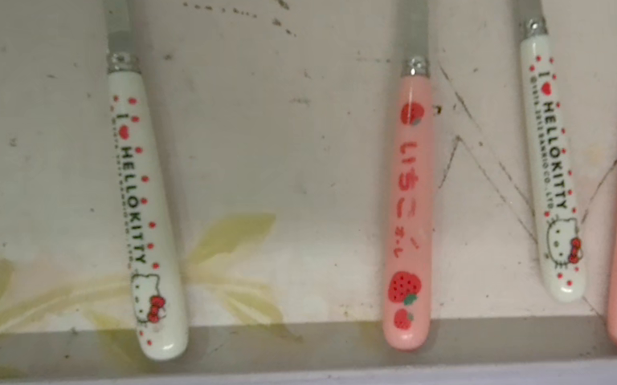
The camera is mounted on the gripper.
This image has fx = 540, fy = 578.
* **measured depth of pixel (463, 65):** 18.1 centimetres
* **measured depth of pixel (460, 18):** 18.2 centimetres
* **measured depth of pixel (137, 274):** 17.5 centimetres
* **measured depth of pixel (341, 160):** 18.3 centimetres
* **measured depth of pixel (124, 88):** 17.8 centimetres
* **measured depth of pixel (80, 316):** 18.7 centimetres
* **range to pixel (70, 16):** 19.1 centimetres
* **distance pixel (137, 274) to pixel (460, 18):** 12.8 centimetres
